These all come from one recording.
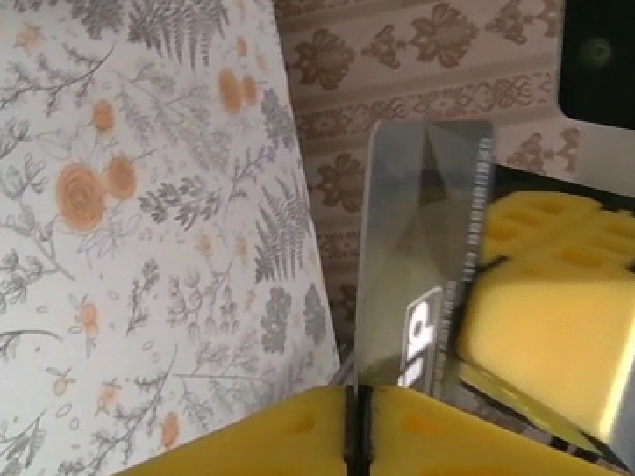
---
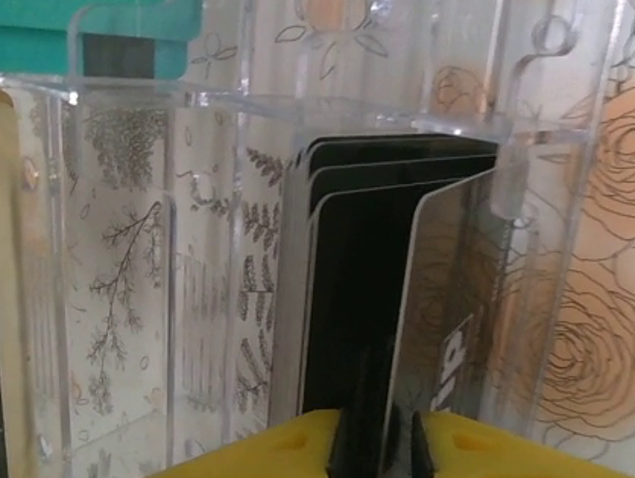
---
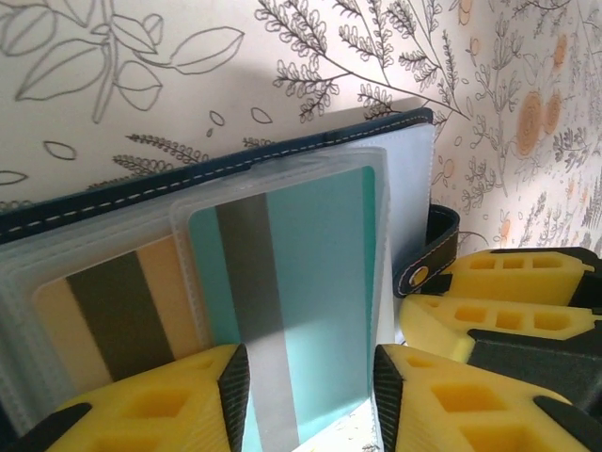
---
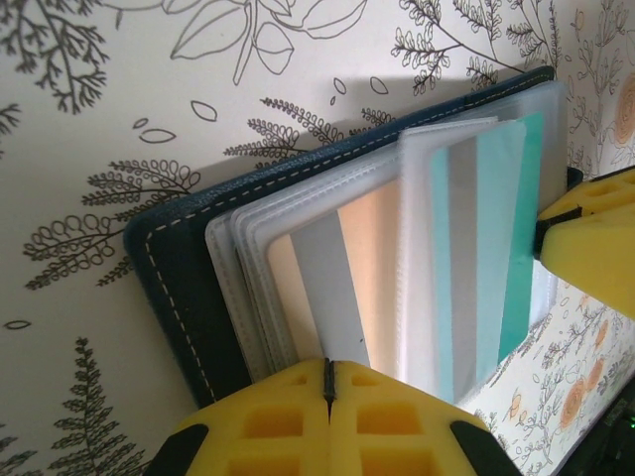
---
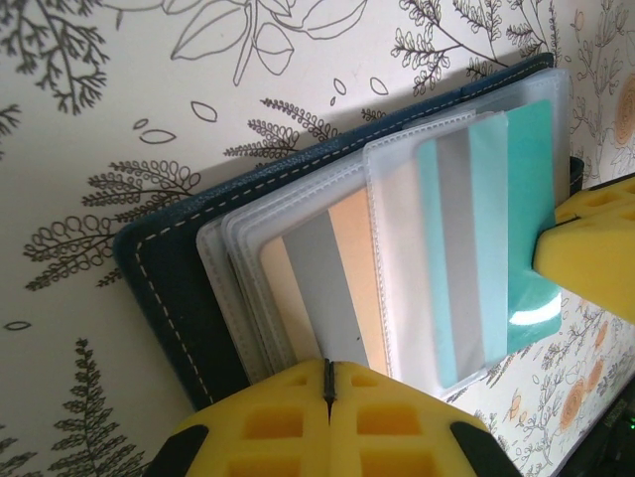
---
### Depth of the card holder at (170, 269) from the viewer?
I'd estimate 0.073 meters.

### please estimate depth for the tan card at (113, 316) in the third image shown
It's roughly 0.075 meters from the lens.

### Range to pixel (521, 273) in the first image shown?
Depth: 0.131 meters.

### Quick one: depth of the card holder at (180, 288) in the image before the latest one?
0.075 meters or so.

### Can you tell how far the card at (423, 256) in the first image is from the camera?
0.104 meters.

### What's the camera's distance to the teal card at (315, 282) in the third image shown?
I'd estimate 0.105 meters.

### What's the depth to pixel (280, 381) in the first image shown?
About 0.613 meters.

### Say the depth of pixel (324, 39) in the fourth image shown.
About 0.087 meters from the camera.

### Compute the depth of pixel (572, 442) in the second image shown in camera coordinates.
It's roughly 0.127 meters from the lens.

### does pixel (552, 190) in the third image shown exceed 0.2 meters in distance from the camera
yes

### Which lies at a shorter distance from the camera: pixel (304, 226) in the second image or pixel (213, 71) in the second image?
The closer one is pixel (304, 226) in the second image.

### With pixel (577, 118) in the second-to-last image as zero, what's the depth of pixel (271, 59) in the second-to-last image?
Depth difference is -0.098 meters.

